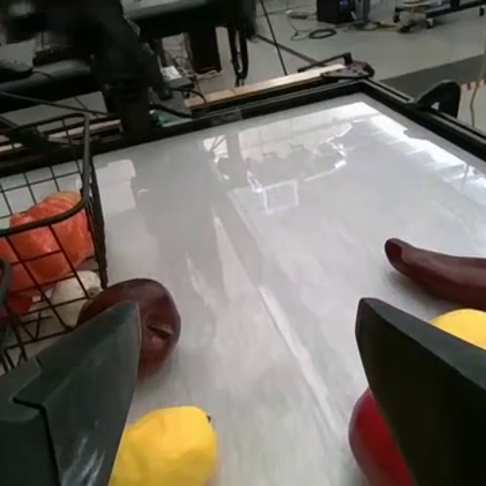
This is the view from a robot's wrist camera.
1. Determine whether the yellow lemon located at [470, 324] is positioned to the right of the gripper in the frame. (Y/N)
Y
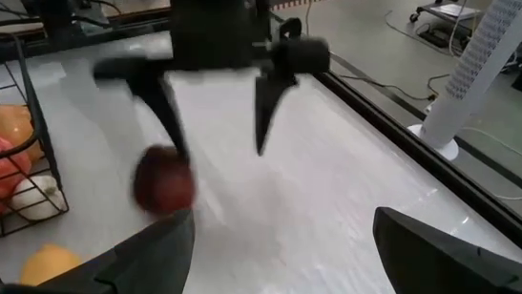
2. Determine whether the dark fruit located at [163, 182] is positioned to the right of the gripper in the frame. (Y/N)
N
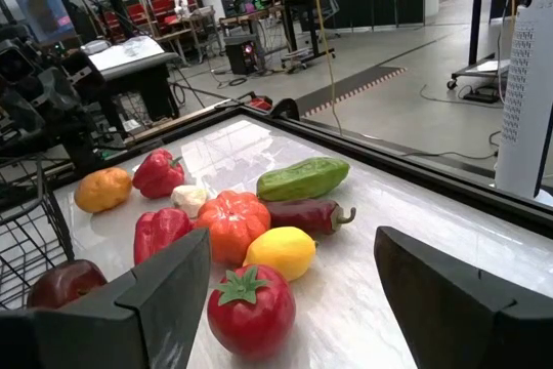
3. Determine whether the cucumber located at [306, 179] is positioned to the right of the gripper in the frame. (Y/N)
Y
